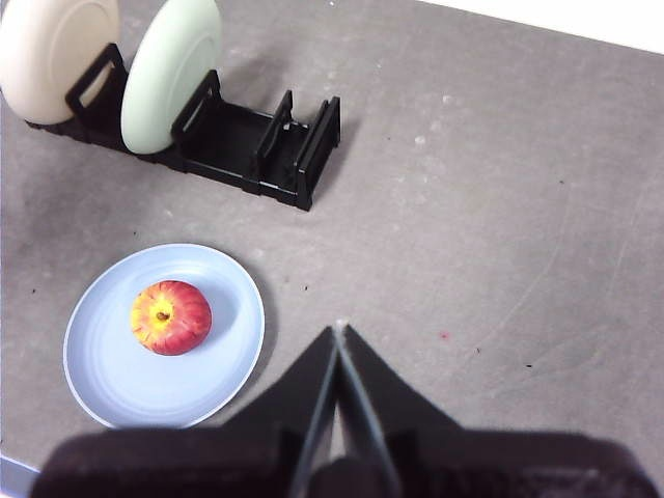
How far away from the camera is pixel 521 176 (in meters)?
0.60

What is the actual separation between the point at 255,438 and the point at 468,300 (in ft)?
1.61

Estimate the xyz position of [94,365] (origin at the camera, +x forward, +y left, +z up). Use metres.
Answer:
(0.475, 0.248, -0.120)

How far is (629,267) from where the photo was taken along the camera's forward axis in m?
0.54

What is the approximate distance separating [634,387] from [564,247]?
16.5 centimetres

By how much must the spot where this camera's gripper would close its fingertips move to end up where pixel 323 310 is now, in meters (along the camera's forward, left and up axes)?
(0.383, 0.019, -0.044)

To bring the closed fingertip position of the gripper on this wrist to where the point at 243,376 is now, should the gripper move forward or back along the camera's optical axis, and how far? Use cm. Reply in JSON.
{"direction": "forward", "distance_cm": 34.0}

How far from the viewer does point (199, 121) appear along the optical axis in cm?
59.9

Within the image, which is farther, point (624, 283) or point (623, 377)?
point (624, 283)

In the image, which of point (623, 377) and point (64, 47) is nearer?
point (623, 377)

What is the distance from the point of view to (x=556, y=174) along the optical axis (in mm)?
600

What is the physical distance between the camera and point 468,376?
48.3 centimetres

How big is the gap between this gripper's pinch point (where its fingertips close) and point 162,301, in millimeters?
355

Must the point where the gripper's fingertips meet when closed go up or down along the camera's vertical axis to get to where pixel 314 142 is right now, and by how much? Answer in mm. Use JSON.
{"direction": "up", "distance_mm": 144}

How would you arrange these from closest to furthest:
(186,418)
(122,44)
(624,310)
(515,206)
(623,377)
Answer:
1. (186,418)
2. (623,377)
3. (624,310)
4. (515,206)
5. (122,44)

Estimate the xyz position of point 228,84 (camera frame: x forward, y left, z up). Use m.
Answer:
(0.670, 0.159, 0.233)

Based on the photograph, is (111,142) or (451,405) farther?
(111,142)

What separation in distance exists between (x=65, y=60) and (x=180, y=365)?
370mm

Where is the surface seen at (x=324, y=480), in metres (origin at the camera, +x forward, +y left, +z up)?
(0.092, 0.003, -0.046)

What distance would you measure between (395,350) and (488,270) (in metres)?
0.14

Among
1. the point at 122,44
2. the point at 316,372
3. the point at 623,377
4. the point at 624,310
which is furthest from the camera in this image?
the point at 122,44

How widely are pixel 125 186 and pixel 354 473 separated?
1.891 feet

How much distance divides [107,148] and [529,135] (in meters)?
0.56

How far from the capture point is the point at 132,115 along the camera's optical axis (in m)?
0.50

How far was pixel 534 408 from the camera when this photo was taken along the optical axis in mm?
470

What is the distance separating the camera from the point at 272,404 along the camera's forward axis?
0.09 metres

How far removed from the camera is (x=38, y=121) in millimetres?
570
